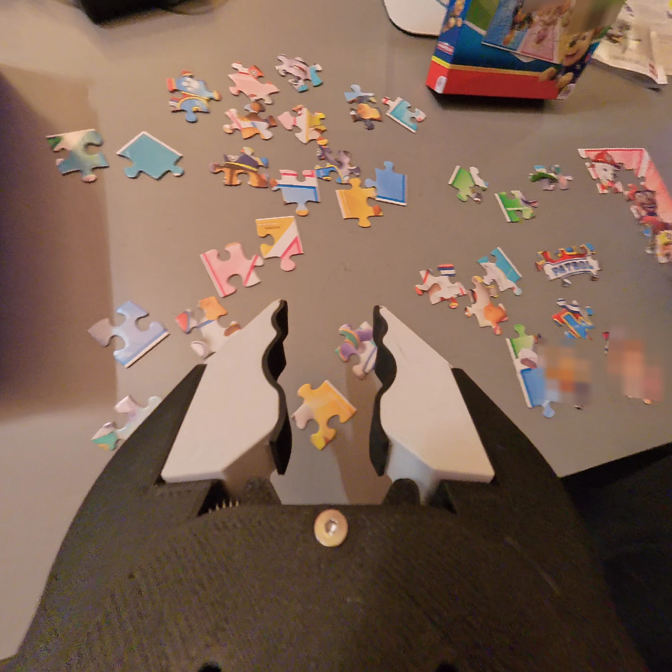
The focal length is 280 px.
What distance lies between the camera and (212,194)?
24.5 centimetres

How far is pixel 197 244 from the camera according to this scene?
0.230 metres

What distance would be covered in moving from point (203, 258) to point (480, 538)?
9.56 inches

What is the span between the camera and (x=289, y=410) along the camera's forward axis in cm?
21.1

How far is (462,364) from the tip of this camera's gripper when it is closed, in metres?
0.153

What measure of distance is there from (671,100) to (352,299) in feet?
2.028

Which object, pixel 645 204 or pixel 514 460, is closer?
pixel 514 460

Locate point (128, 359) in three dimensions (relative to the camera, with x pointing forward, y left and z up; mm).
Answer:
(198, 146, -16)

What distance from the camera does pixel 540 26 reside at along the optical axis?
28.5cm

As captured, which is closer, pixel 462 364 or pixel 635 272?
pixel 462 364

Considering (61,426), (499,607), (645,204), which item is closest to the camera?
(499,607)

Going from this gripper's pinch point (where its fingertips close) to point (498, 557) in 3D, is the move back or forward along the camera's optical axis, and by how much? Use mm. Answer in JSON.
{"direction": "back", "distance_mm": 106}

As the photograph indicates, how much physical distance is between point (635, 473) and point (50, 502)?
446 millimetres

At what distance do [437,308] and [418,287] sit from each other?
2.6cm

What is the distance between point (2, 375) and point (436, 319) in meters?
0.318

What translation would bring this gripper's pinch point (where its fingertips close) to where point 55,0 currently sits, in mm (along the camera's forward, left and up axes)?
(110, 261, 298)

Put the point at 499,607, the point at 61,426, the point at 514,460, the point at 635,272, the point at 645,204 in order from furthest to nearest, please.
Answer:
the point at 645,204 → the point at 635,272 → the point at 61,426 → the point at 514,460 → the point at 499,607

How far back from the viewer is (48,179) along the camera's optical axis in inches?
8.65

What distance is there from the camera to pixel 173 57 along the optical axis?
10.73 inches

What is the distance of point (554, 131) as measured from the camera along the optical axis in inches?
14.04

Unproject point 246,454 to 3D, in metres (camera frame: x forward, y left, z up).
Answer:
(0.066, 0.021, -0.028)

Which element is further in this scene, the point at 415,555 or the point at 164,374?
the point at 164,374

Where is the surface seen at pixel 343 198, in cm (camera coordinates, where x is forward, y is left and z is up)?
(26.9, -0.8, 13.1)

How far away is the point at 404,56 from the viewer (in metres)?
0.338

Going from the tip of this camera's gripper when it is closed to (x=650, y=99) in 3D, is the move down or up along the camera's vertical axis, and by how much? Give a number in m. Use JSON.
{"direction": "up", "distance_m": 0.335}

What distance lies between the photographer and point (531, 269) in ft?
0.958

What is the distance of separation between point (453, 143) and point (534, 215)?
0.121 metres
